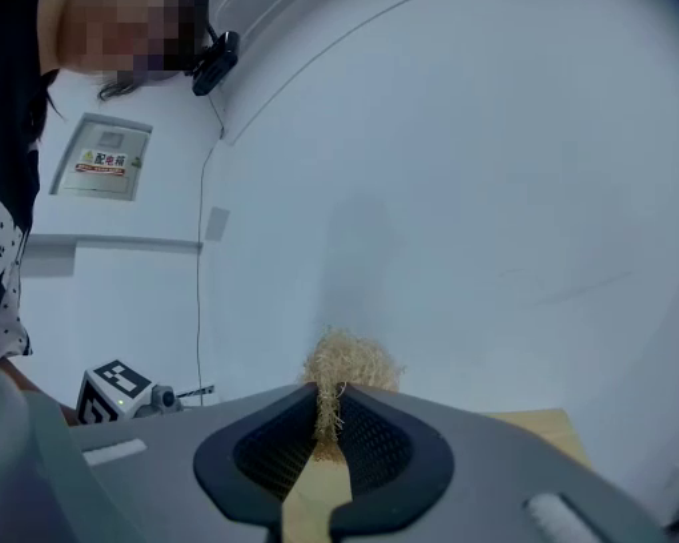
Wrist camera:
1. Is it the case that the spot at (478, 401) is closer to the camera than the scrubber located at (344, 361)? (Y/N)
N
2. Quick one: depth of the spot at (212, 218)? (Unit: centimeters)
Close to 98.6 centimeters.
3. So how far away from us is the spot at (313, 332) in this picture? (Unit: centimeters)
It's 62.8 centimeters away.
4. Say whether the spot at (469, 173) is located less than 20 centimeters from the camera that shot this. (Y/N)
N
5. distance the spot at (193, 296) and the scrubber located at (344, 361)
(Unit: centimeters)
That's roughly 117.1 centimeters.
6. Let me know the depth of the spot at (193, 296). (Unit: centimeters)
Estimated at 95.8 centimeters.
